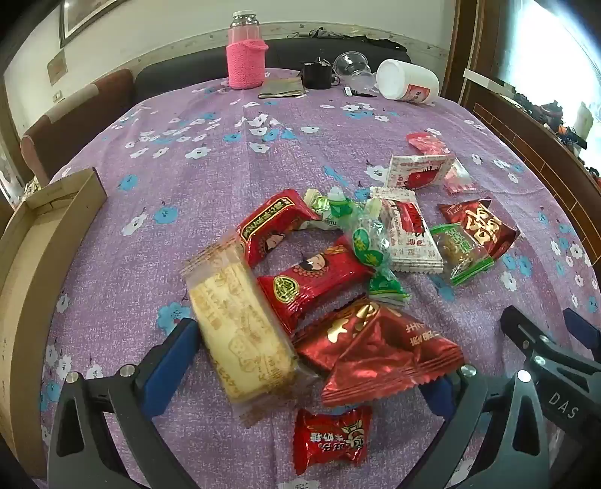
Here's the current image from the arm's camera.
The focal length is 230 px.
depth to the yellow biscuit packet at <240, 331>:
10 centimetres.
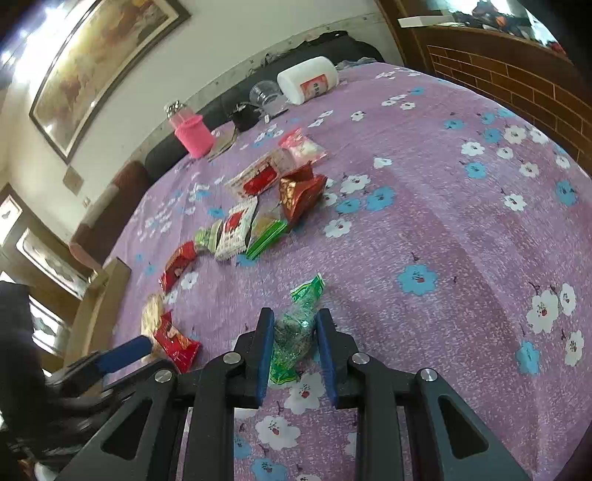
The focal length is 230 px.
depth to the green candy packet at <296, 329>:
11 centimetres.
